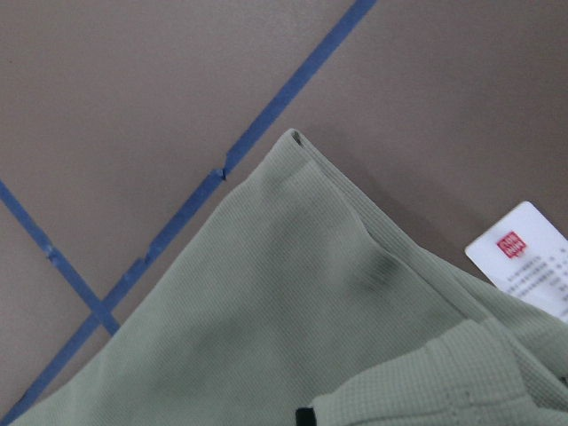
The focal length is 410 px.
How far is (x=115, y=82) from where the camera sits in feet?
0.898

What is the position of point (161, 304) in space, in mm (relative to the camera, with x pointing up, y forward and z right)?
(-58, 253, -77)

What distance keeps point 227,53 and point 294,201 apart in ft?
0.335

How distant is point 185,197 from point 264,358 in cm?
10.8

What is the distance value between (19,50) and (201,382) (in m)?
0.268

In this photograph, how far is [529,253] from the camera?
0.205 m

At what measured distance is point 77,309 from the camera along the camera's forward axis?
0.275m

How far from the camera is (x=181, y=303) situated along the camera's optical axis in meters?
0.249

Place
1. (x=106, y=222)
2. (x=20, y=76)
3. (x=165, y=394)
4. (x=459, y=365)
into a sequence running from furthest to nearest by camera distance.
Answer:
1. (x=20, y=76)
2. (x=106, y=222)
3. (x=165, y=394)
4. (x=459, y=365)

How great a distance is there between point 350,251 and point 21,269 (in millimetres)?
232

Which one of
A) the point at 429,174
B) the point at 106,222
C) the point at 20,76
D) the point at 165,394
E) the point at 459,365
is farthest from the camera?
the point at 20,76

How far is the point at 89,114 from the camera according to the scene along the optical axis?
281 millimetres

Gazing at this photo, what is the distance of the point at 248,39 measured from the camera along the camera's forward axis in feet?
0.814

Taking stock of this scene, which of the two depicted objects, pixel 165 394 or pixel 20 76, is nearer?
pixel 165 394

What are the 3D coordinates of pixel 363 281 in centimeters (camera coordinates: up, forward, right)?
(-3.8, 22.1, 4.2)

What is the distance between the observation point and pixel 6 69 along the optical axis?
29.9 centimetres

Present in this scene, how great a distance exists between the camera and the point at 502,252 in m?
0.209

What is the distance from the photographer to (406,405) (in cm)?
15.9

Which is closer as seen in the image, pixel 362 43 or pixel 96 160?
pixel 362 43

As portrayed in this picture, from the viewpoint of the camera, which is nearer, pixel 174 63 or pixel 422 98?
pixel 422 98

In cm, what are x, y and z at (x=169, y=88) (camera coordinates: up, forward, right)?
(7.9, 26.2, -7.4)

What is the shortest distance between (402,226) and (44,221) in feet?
0.787

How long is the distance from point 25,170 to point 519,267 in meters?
0.321
